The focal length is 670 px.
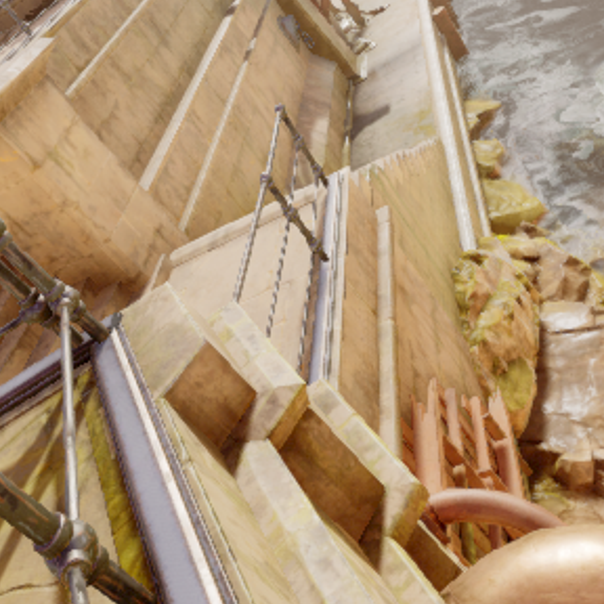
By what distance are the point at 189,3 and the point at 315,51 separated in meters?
5.30

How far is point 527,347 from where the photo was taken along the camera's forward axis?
842 centimetres

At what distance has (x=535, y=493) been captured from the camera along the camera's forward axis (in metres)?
7.54

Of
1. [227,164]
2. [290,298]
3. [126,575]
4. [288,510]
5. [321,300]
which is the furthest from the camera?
[227,164]

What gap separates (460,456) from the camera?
5.87m

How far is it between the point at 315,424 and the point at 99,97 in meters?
7.22

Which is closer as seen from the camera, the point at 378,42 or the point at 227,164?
the point at 227,164

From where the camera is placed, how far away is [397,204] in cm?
797

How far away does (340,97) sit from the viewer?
51.3 feet

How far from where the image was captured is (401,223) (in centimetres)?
783

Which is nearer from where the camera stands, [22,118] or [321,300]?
[321,300]

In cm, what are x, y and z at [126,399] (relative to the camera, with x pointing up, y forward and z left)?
(-28, 216, 54)

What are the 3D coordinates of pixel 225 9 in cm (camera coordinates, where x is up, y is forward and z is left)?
(607, 1300, 159)

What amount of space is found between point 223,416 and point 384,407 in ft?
10.0

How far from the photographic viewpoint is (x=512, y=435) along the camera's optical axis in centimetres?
741

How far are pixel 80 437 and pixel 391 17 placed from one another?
18742mm

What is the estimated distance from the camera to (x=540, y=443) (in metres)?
7.83

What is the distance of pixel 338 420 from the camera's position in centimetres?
307

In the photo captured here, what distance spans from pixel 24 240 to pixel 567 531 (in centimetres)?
573

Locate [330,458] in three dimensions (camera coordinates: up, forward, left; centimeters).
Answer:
(-52, 249, -10)

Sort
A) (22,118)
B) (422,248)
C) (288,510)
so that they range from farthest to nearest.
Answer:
(422,248) → (22,118) → (288,510)

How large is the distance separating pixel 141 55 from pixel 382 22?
36.8 feet

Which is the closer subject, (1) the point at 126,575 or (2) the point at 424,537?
(1) the point at 126,575
